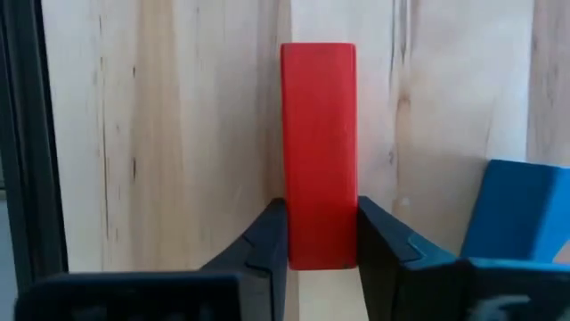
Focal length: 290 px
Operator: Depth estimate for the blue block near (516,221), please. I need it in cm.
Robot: 9.2cm
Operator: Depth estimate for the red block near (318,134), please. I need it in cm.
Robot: 9.0cm
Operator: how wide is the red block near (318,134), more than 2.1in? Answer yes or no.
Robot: no
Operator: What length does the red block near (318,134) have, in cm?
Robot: 7.1cm
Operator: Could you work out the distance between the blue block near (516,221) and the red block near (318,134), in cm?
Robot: 7.0cm
